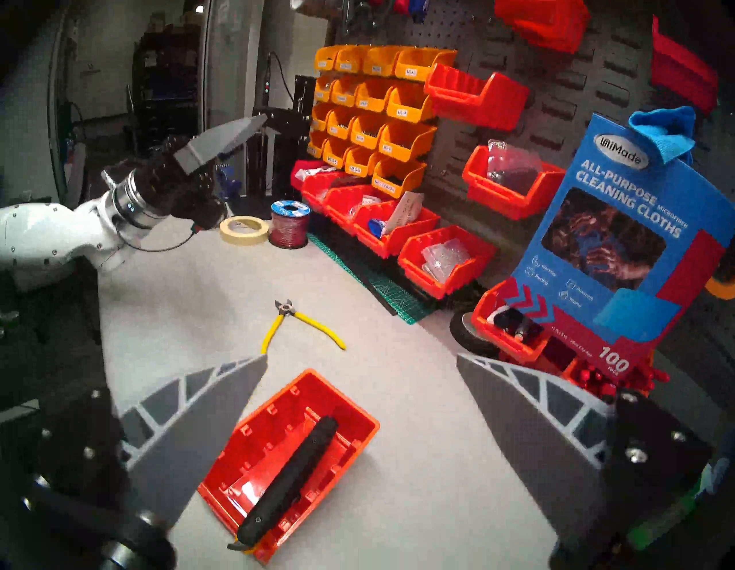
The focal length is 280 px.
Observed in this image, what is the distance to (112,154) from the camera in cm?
292.0

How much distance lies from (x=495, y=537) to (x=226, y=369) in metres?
0.360

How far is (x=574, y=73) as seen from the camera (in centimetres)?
34.8

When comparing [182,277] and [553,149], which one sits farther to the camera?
[182,277]

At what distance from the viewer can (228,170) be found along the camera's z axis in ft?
2.644

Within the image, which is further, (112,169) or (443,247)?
(443,247)

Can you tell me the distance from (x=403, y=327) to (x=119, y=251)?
474 millimetres

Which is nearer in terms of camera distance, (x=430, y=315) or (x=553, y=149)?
(x=553, y=149)

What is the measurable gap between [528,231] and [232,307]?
0.544 metres

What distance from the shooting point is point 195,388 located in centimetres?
7.9

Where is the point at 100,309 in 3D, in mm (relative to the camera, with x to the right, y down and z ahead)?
(-439, 44, 400)

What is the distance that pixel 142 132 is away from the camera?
3.022 metres

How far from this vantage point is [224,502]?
0.243 metres

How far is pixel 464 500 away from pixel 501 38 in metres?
0.709

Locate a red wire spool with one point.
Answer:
(290, 225)

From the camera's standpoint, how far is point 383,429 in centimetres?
34.9

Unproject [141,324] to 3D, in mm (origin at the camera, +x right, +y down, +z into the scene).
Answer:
(-347, 65, 398)

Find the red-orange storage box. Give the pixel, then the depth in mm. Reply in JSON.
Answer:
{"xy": [254, 458], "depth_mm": 282}

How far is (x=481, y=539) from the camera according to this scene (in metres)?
0.251
